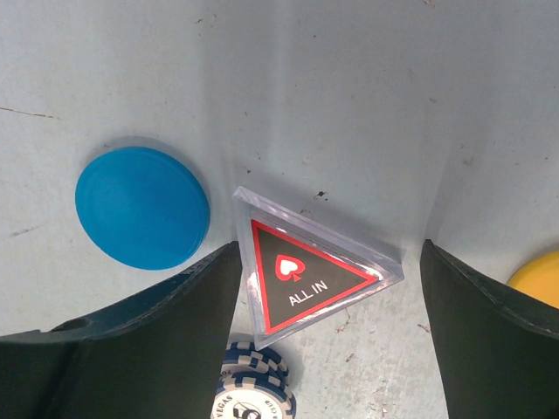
From the image, the width of the round blue disc near (x=141, y=198) is estimated at 4.9 centimeters.
From the lens, the round blue disc near (x=141, y=198) is about 14.3 centimeters away.
The distance between the lens and the blue-and-white striped poker chip near (x=254, y=394) is 16.3 centimeters.
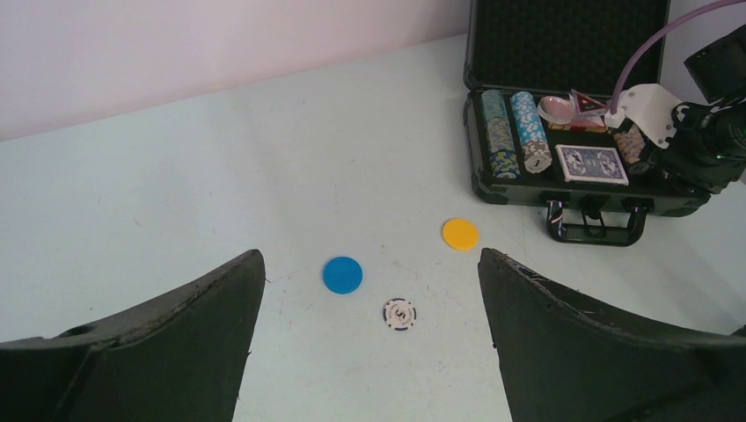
From the image, the width of the blue disc near (x=343, y=272) is estimated at 4.9 centimeters.
From the lens, the blue disc near (x=343, y=272) is about 48.5 centimeters away.
The distance between the lens and the blue-striped white poker chip near (x=399, y=312) is 45.9 centimeters.
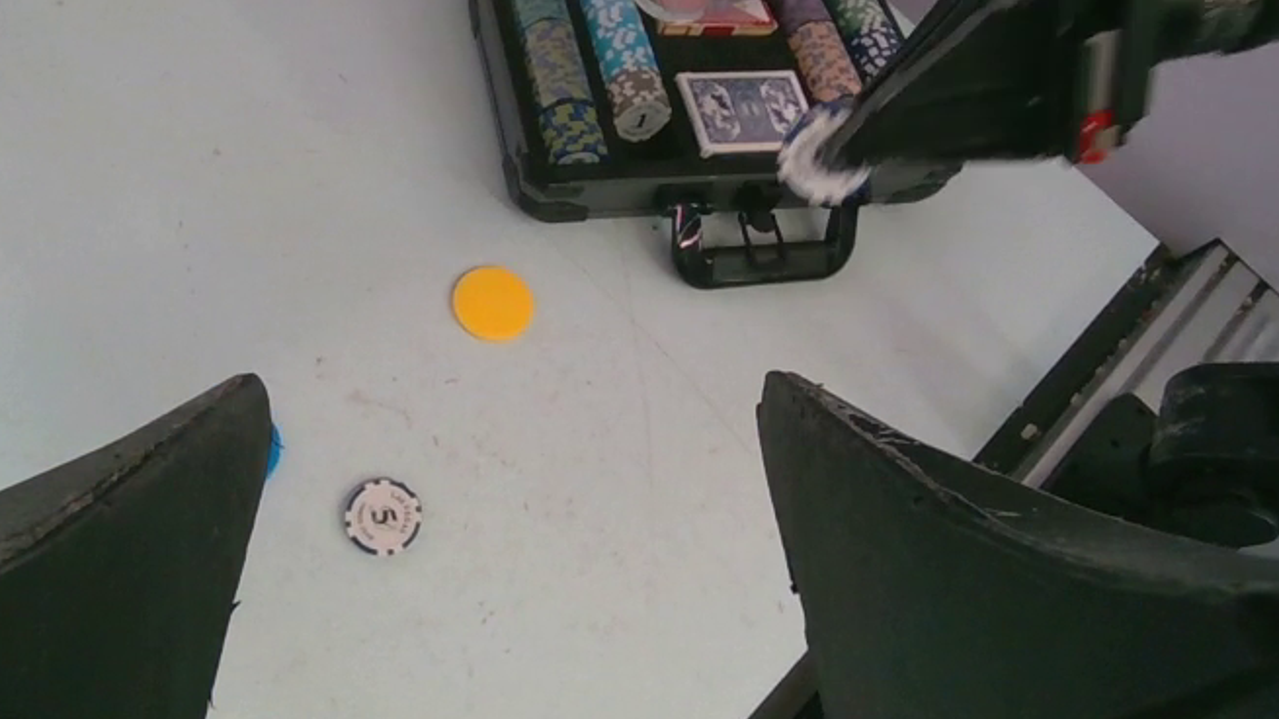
From the image, the width of the chip near (x=381, y=508) is estimated at 3.9 centimeters.
From the lens, the chip near (x=381, y=508) is about 44.6 centimeters away.
